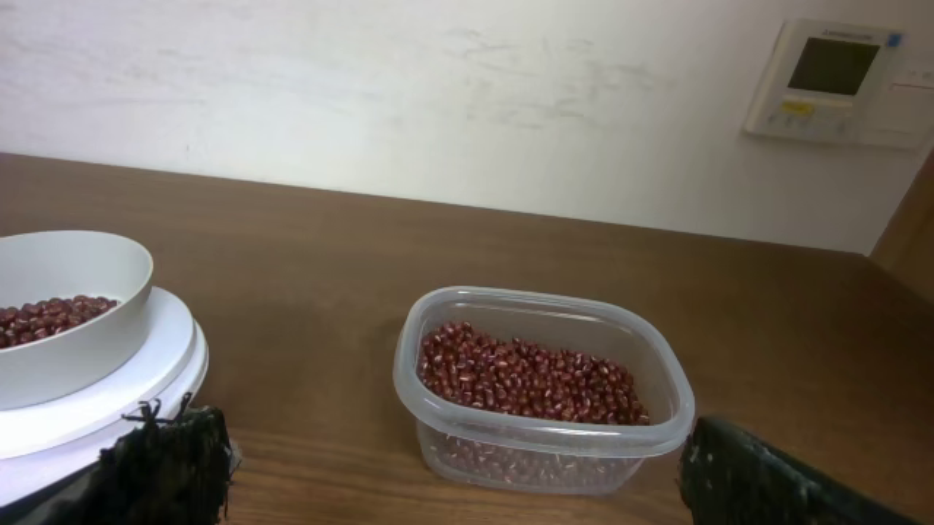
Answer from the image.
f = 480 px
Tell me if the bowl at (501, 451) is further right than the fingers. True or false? True
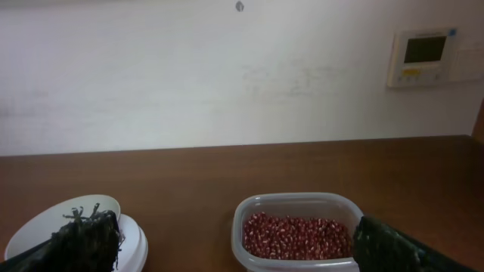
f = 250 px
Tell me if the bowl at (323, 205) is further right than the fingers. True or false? True
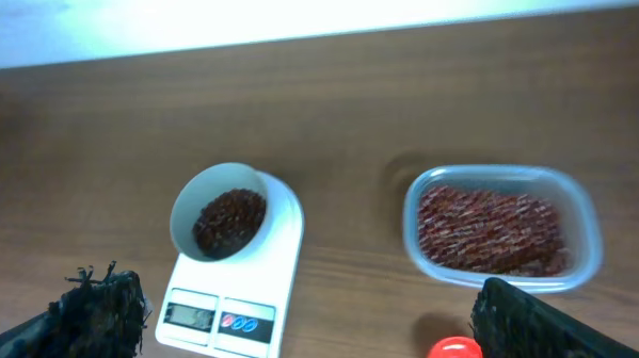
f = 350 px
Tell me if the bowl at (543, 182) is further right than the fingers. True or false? True
